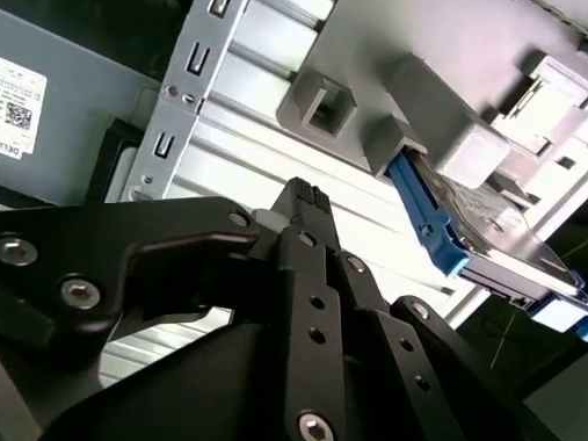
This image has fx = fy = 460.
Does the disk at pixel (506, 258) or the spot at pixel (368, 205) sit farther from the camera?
spot at pixel (368, 205)

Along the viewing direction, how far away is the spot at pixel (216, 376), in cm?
7

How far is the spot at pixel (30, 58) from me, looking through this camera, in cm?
18

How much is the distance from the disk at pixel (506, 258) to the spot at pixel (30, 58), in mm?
249

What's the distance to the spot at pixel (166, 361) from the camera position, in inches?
3

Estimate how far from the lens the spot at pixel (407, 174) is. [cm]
32

